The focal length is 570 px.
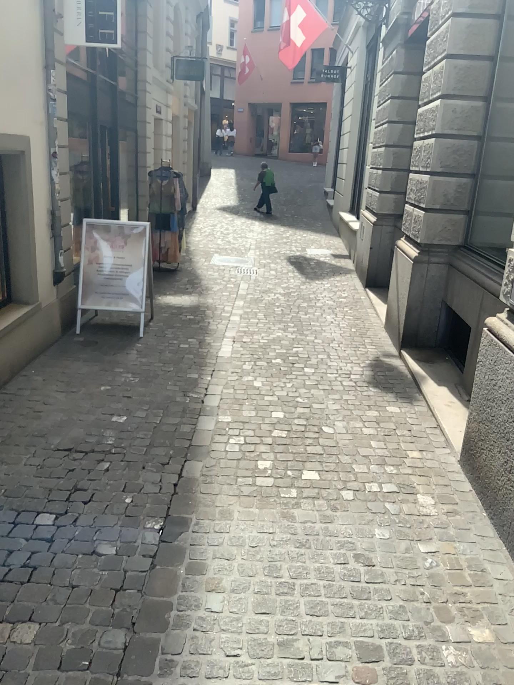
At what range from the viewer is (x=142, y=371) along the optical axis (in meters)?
4.64

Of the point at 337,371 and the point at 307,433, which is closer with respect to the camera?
the point at 307,433

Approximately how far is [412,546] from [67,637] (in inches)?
59.9

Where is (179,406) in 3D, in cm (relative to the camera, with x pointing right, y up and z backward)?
(-54, -51, -406)

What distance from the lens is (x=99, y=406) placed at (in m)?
3.98

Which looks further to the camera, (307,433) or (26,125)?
(26,125)

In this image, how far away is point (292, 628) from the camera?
212 centimetres

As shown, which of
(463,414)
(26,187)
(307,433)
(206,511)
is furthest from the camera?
(26,187)

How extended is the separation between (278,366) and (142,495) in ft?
7.22

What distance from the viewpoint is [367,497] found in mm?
3025

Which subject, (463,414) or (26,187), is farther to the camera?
(26,187)

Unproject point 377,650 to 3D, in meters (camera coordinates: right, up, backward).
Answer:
(0.43, -1.13, -2.04)

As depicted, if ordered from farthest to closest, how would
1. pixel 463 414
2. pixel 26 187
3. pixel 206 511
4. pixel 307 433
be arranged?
1. pixel 26 187
2. pixel 463 414
3. pixel 307 433
4. pixel 206 511

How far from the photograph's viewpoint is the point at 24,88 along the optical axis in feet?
14.6

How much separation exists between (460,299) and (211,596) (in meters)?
3.43

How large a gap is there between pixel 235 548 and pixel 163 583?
377 mm

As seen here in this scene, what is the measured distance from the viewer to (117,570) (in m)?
2.39

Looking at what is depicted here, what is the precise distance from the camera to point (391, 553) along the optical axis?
257 centimetres

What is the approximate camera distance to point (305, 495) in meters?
3.03

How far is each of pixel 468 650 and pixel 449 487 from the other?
1.18 m

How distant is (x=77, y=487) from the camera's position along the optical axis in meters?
2.99

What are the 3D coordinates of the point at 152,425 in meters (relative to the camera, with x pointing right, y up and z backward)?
(-0.68, -0.59, -3.75)

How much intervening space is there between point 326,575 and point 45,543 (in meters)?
1.24
